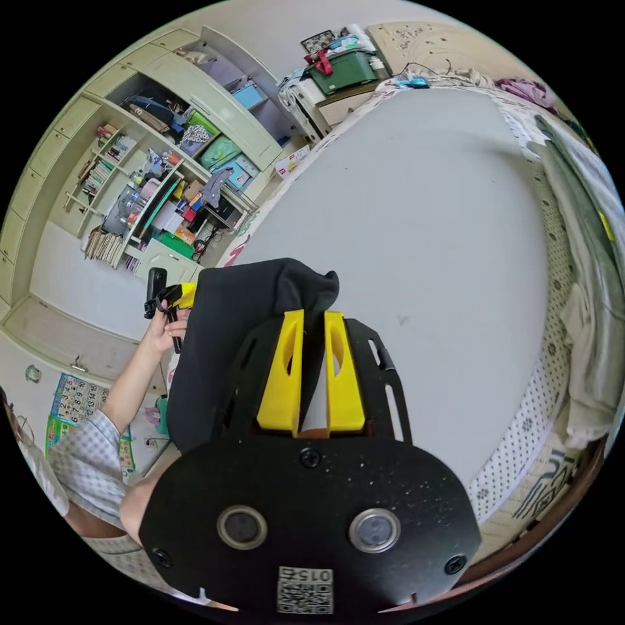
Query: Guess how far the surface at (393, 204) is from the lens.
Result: about 0.234 m
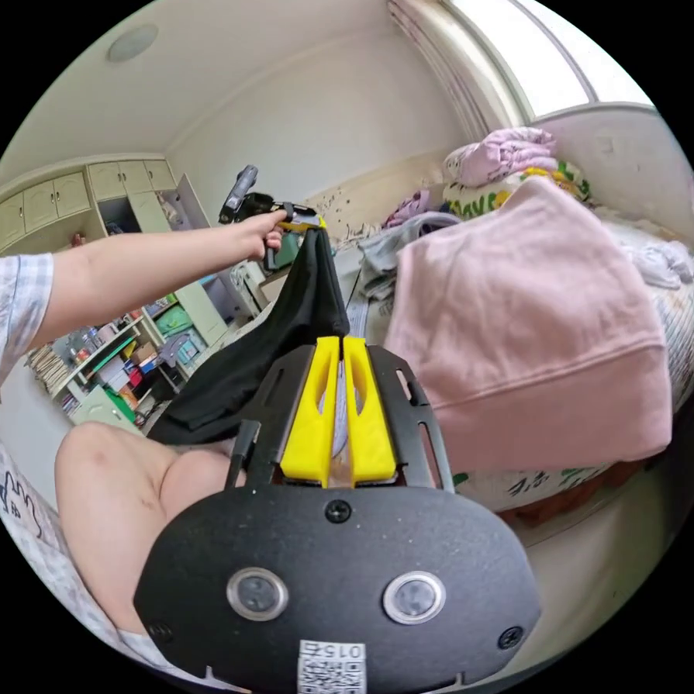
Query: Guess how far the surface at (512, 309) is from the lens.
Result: about 0.187 m
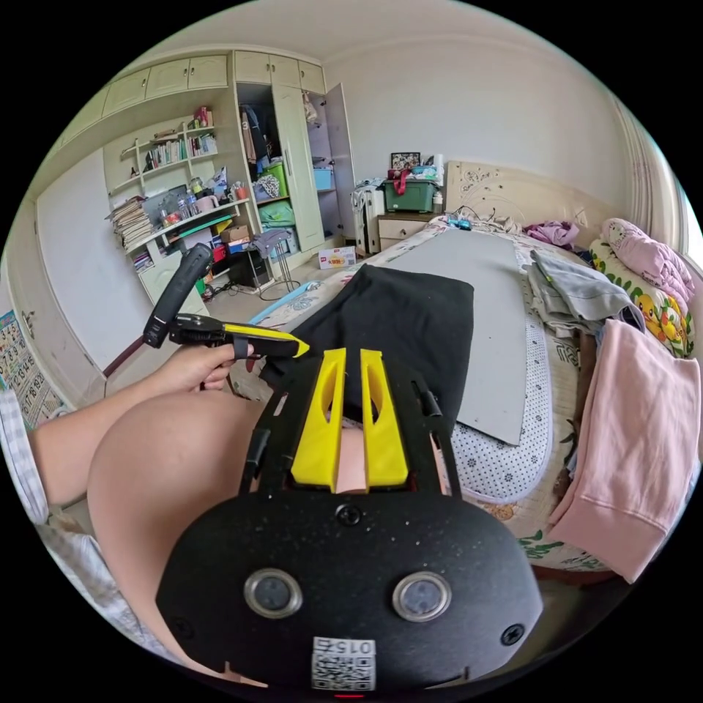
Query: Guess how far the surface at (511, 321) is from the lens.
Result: about 0.435 m
